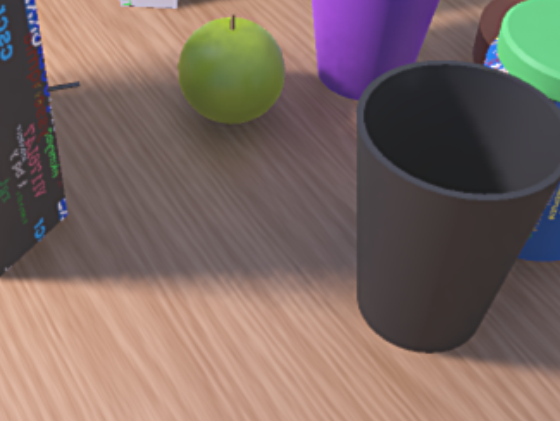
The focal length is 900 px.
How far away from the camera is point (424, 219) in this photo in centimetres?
34.6

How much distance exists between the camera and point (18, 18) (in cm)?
36.9

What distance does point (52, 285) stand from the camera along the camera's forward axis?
0.43 meters

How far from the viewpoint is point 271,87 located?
49.9 centimetres

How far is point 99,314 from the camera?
0.42m

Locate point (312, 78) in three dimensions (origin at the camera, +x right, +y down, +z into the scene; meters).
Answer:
(0.021, -0.083, 0.562)

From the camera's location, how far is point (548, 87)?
38.9 cm

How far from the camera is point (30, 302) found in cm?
42.7

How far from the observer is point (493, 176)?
41.2cm

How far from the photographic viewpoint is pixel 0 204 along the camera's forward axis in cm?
41.2
